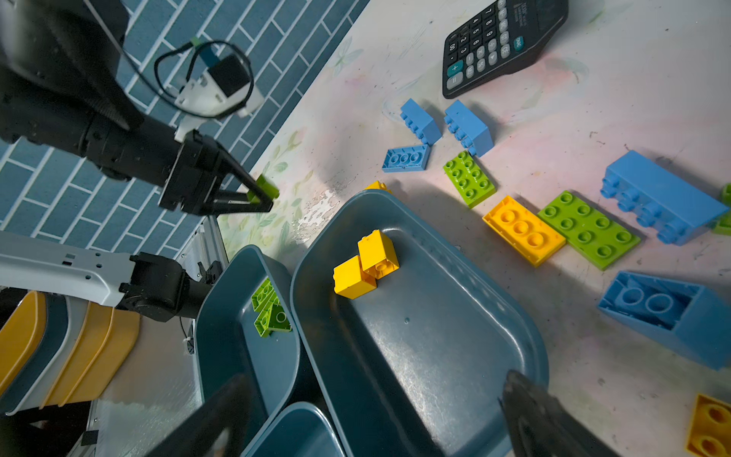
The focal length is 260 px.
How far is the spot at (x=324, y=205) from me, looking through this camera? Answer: about 435 millimeters
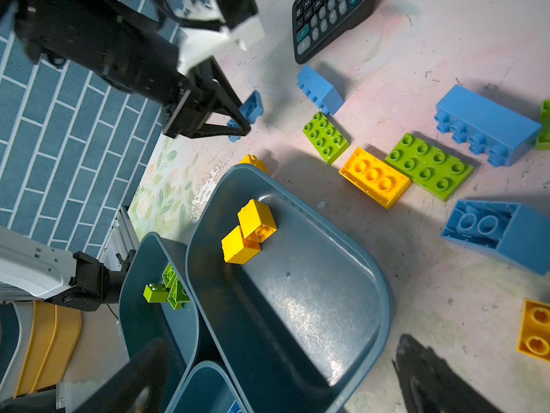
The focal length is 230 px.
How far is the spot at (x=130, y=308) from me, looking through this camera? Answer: about 414 millimeters
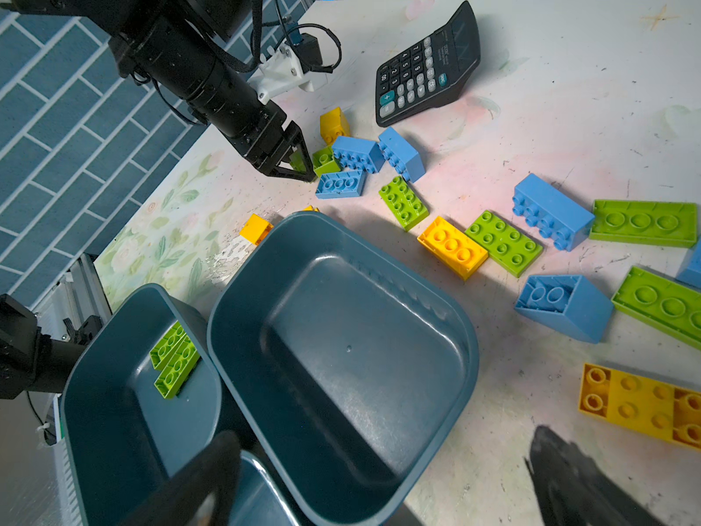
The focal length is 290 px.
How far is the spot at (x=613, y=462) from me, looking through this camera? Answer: about 172 millimeters
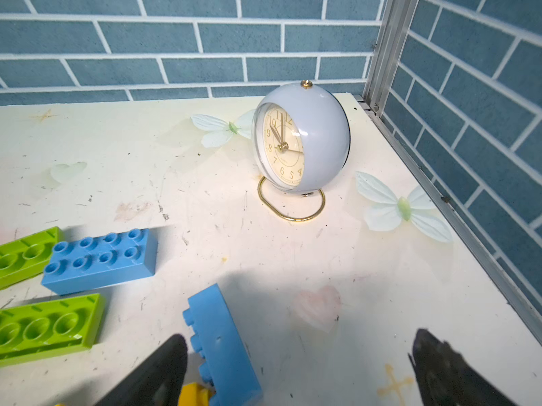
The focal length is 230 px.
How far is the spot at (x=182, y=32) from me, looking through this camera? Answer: about 354 millimeters
